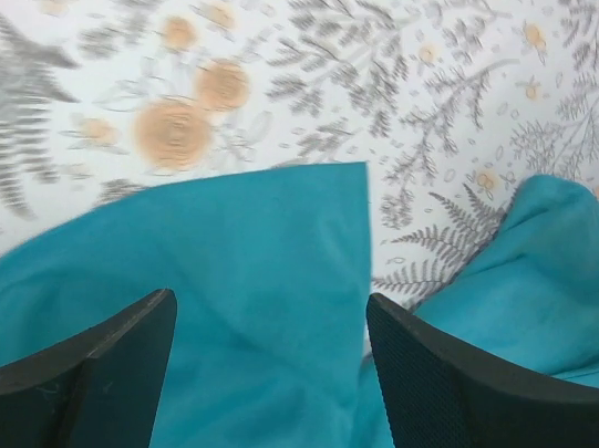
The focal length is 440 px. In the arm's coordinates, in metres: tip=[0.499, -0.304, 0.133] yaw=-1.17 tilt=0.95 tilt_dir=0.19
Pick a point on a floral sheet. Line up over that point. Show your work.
Floral sheet: at (82, 92)
Spot straight below the gripper: (219, 287)
Error right in the picture ≈ -0.076 m
Error up in the picture ≈ 0.106 m
Picture right, in the arm's axes = (cos(yaw), sin(yaw)) = (cos(-1.17), sin(-1.17)) = (0.390, -0.921)
Picture up, in the arm's axes = (-sin(yaw), cos(yaw)) = (0.921, 0.390)
Move = error right * picture right + error up * picture up = -0.076 * (0.390, -0.921) + 0.106 * (0.921, 0.390) = (0.068, 0.111) m
Goal = tip + move = (0.499, -0.304) + (0.068, 0.111) = (0.567, -0.193) m
Length of the move = sqrt(0.068^2 + 0.111^2) = 0.130 m
Already lined up (within 0.02 m)? 0.130 >= 0.02, so no
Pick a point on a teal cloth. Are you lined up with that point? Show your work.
Teal cloth: at (271, 416)
Spot straight below the gripper: (219, 287)
Error right in the picture ≈ 0.024 m
Error up in the picture ≈ -0.068 m
Picture right, in the arm's axes = (cos(yaw), sin(yaw)) = (cos(-1.17), sin(-1.17)) = (0.390, -0.921)
Picture up, in the arm's axes = (-sin(yaw), cos(yaw)) = (0.921, 0.390)
Move = error right * picture right + error up * picture up = 0.024 * (0.390, -0.921) + (-0.068) * (0.921, 0.390) = (-0.053, -0.049) m
Goal = tip + move = (0.499, -0.304) + (-0.053, -0.049) = (0.446, -0.353) m
Length of the move = sqrt((-0.053)^2 + (-0.049)^2) = 0.072 m
Lined up (within 0.02 m)? 0.072 >= 0.02, so no
